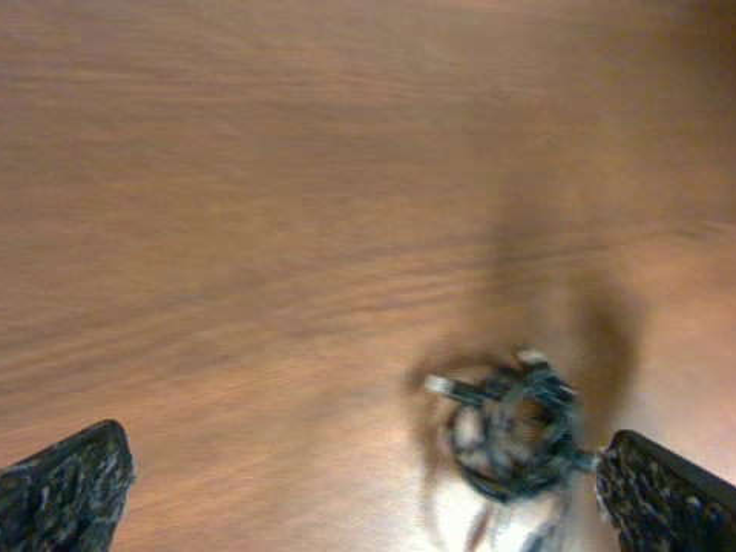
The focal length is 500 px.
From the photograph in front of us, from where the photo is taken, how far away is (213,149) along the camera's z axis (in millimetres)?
324

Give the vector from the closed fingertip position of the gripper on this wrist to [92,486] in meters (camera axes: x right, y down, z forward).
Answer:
(-0.046, 0.001, -0.013)

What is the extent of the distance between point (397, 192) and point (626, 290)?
9.72 inches

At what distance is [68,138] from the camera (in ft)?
0.94

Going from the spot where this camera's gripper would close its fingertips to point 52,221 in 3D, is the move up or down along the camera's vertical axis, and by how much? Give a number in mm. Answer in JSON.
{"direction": "up", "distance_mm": 64}

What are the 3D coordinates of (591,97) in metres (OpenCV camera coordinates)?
(0.239, -0.191, 0.526)

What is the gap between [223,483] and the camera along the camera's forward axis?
27.1cm

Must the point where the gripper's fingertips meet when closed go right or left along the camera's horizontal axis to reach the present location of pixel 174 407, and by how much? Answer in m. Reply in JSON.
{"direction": "left", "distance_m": 0.106}

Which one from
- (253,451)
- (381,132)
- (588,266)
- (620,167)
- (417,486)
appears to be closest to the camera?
(253,451)

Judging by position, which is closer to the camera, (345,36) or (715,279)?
(345,36)

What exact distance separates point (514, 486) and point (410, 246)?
0.610ft

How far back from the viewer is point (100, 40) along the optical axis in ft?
1.02

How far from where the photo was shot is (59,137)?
0.938ft

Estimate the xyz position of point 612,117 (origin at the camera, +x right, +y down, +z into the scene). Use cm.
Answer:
(26.6, -17.2, 53.3)

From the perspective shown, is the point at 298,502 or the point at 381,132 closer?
the point at 298,502

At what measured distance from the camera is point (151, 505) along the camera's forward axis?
25.4cm

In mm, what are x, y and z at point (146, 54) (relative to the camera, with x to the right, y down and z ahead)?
(-144, -144, 323)

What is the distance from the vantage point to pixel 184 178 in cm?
31.1

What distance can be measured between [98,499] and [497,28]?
20.66 inches

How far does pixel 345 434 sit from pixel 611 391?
0.803ft

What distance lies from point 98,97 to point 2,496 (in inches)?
11.70

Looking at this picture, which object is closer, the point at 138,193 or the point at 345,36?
the point at 138,193

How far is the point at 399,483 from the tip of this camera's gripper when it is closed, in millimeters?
240

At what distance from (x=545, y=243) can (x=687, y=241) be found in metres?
0.21

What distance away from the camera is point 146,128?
309 millimetres

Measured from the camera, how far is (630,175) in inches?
20.35

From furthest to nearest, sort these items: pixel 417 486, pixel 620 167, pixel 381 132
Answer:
pixel 620 167 > pixel 381 132 > pixel 417 486
